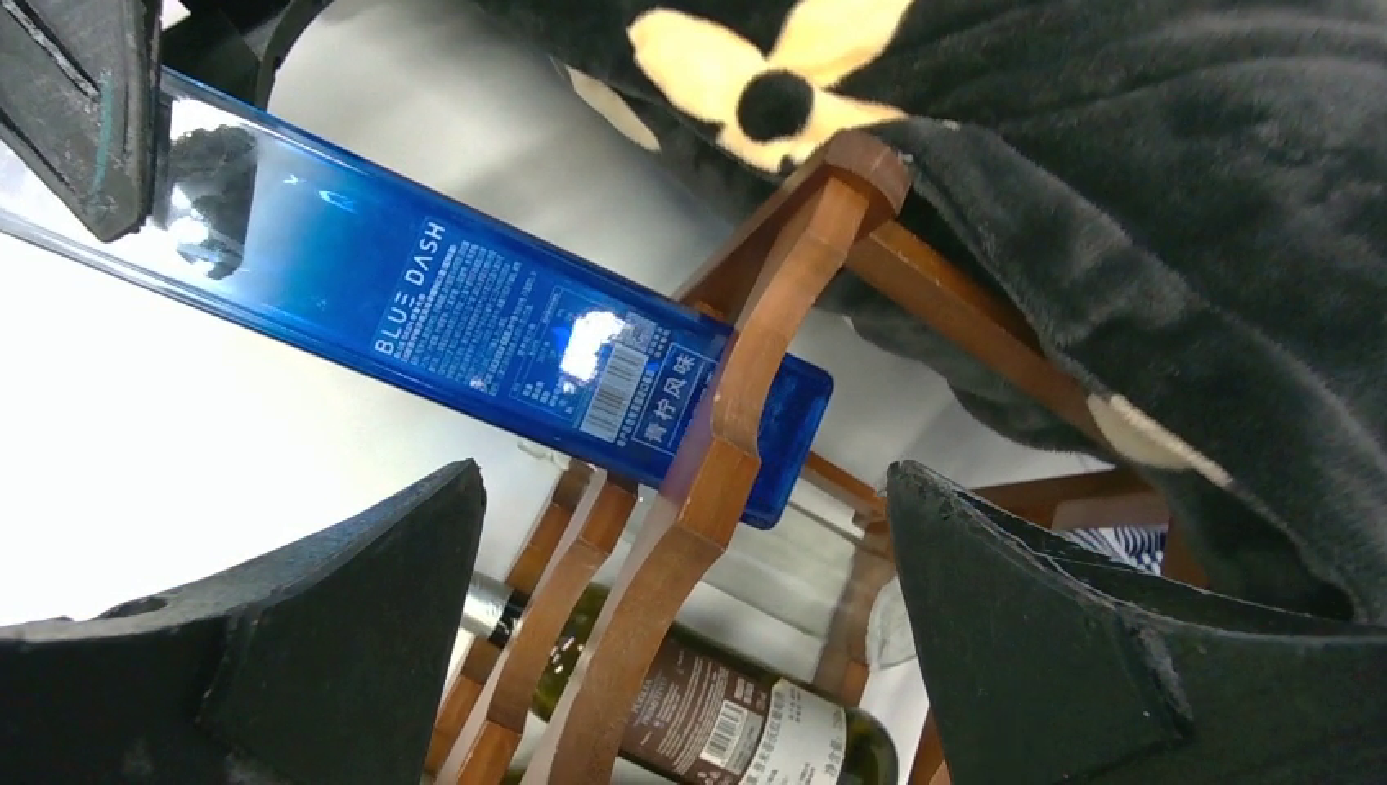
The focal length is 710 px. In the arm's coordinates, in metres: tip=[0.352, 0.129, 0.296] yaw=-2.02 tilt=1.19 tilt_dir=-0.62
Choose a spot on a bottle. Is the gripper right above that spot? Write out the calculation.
Bottle: at (296, 241)
Going straight down, the gripper lands at: (493, 546)
Error right in the picture ≈ -0.089 m
Error up in the picture ≈ 0.072 m
Picture right, in the arm's axes = (cos(yaw), sin(yaw)) = (cos(-2.02), sin(-2.02)) = (-0.434, -0.901)
Picture up, in the arm's axes = (-sin(yaw), cos(yaw)) = (0.901, -0.434)
Move = error right × picture right + error up × picture up = -0.089 × (-0.434, -0.901) + 0.072 × (0.901, -0.434) = (0.103, 0.049) m
Target = tip + move = (0.352, 0.129) + (0.103, 0.049) = (0.455, 0.178) m
Length of the move = √(0.103² + 0.049²) = 0.114 m
Lined up (within 0.02 m)? 0.114 ≥ 0.02, so no
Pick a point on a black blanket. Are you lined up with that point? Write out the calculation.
Black blanket: at (1139, 139)
Going straight down, the gripper lands at: (493, 546)
Error right in the picture ≈ 0.152 m
Error up in the picture ≈ 0.115 m
Picture right, in the arm's axes = (cos(yaw), sin(yaw)) = (cos(-2.02), sin(-2.02)) = (-0.434, -0.901)
Picture up, in the arm's axes = (-sin(yaw), cos(yaw)) = (0.901, -0.434)
Move = error right × picture right + error up × picture up = 0.152 × (-0.434, -0.901) + 0.115 × (0.901, -0.434) = (0.038, -0.187) m
Target = tip + move = (0.352, 0.129) + (0.038, -0.187) = (0.390, -0.058) m
Length of the move = √(0.038² + (-0.187)²) = 0.191 m
Lined up (within 0.02 m)? 0.191 ≥ 0.02, so no
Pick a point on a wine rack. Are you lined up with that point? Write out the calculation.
Wine rack: at (821, 229)
Going straight down, the gripper lands at: (493, 546)
Error right in the picture ≈ 0.055 m
Error up in the picture ≈ 0.081 m
Picture right, in the arm's axes = (cos(yaw), sin(yaw)) = (cos(-2.02), sin(-2.02)) = (-0.434, -0.901)
Picture up, in the arm's axes = (-sin(yaw), cos(yaw)) = (0.901, -0.434)
Move = error right × picture right + error up × picture up = 0.055 × (-0.434, -0.901) + 0.081 × (0.901, -0.434) = (0.049, -0.085) m
Target = tip + move = (0.352, 0.129) + (0.049, -0.085) = (0.401, 0.044) m
Length of the move = √(0.049² + (-0.085)²) = 0.098 m
Lined up (within 0.02 m)? 0.098 ≥ 0.02, so no
